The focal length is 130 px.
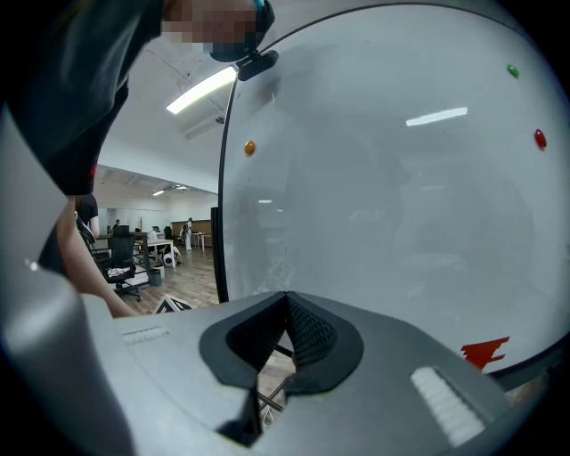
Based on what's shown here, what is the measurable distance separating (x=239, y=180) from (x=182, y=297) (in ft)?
7.935

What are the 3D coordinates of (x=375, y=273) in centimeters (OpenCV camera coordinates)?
(11.5, 6.5, 15.0)

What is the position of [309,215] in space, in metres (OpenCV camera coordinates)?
(0.035, -0.012, 0.203)

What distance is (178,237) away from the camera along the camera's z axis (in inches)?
158.39

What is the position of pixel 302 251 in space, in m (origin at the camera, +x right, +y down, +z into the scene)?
(0.025, 0.044, 0.210)

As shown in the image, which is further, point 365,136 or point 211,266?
point 211,266

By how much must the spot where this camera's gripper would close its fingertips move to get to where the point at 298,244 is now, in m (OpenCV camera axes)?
(0.026, -0.020, 0.107)

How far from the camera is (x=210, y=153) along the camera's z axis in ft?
11.118

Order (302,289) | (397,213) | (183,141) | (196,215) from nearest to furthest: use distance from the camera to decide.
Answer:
(397,213) → (302,289) → (183,141) → (196,215)

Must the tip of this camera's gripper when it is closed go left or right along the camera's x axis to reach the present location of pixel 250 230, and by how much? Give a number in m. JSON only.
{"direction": "left", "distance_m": 0.069}

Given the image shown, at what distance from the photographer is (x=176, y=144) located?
2429 millimetres

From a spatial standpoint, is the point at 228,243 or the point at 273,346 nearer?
the point at 273,346

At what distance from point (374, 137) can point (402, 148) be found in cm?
3.9

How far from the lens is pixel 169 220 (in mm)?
3752

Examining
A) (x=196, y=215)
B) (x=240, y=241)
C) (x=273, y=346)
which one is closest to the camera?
(x=273, y=346)

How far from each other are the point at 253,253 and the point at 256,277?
0.052 m

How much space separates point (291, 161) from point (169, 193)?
209.50 inches

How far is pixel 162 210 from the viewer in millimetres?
3528

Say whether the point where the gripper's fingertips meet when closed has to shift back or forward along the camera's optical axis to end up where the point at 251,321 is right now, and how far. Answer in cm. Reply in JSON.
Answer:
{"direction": "back", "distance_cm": 3.8}

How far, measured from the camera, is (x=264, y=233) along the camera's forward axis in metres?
0.254

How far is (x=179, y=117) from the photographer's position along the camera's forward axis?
1.994m

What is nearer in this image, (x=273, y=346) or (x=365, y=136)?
(x=273, y=346)

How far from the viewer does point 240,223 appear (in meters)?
0.296

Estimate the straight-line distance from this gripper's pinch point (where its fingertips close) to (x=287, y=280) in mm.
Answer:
130

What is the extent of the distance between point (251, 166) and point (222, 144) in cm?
18.6

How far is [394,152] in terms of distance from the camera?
132 millimetres

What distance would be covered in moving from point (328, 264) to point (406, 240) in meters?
0.109
